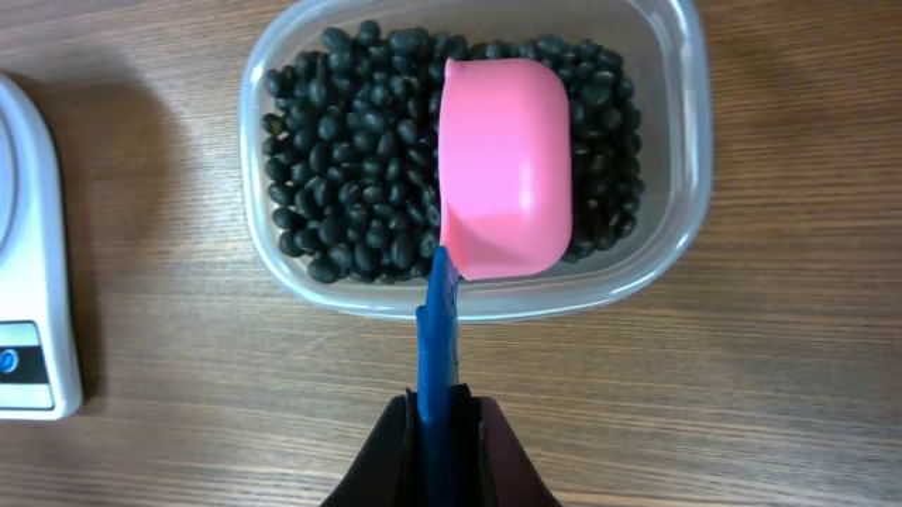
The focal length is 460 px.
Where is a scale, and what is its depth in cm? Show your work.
Location: (38, 364)
Endpoints: (40, 116), (40, 418)
Span in pixels = 418 − 116 = 302 px
Physical span ≈ 18.0 cm
Depth = focal length × physical span / span in pixels = 460 × 18.0 / 302 = 27.4 cm
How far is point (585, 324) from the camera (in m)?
0.216
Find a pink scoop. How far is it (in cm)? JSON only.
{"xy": [505, 178], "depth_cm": 12.8}
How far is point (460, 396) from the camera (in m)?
0.084
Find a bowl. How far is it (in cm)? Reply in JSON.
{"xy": [650, 28], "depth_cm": 14.9}
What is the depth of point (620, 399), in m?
0.213
